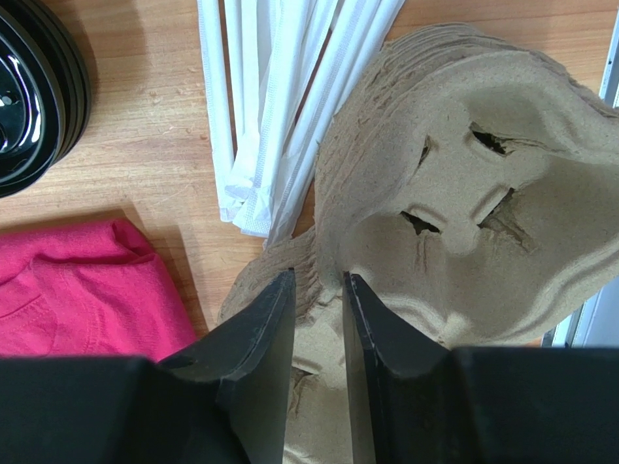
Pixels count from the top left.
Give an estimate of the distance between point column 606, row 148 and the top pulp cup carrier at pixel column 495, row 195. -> Around 5.0 cm
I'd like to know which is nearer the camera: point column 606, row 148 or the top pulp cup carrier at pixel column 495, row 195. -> Point column 606, row 148
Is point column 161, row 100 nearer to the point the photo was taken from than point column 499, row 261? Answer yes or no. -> No
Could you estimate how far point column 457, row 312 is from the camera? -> Around 17.0 cm
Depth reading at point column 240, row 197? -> Around 23.1 cm
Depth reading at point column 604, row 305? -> Around 33.3 cm
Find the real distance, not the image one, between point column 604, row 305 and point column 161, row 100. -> Around 35.8 cm
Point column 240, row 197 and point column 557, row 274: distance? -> Around 15.5 cm
